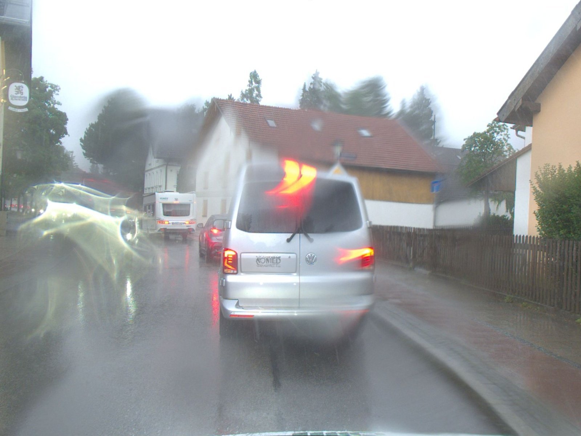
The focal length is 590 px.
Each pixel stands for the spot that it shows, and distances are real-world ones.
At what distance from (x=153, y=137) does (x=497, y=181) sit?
44.4m

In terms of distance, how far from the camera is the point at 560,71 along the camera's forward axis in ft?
44.7

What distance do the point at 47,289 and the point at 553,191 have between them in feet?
32.9

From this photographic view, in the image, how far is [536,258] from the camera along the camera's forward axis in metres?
9.38

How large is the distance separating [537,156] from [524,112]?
112 cm

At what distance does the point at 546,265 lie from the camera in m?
9.10

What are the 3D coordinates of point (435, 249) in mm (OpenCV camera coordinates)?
(3402, 691, 13637)

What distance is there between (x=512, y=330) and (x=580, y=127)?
7527 mm

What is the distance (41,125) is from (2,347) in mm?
30381

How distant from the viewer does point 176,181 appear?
62.7 m

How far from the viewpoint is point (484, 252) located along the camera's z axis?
11288mm

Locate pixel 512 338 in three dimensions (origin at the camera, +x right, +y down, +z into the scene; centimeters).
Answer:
(267, 138, 700)

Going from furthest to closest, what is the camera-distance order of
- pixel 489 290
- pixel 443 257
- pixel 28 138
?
pixel 28 138 > pixel 443 257 > pixel 489 290

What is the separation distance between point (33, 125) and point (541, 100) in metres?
28.4

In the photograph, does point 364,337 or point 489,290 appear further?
point 489,290

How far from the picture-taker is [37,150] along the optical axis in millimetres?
34125

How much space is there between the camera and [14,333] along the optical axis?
780cm

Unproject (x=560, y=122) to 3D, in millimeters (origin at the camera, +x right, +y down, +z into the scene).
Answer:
(6360, -2145, 13620)

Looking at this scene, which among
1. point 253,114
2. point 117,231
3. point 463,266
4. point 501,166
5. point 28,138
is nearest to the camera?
point 463,266

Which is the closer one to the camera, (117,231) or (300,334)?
(300,334)

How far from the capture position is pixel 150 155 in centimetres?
7134

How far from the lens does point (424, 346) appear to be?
649cm
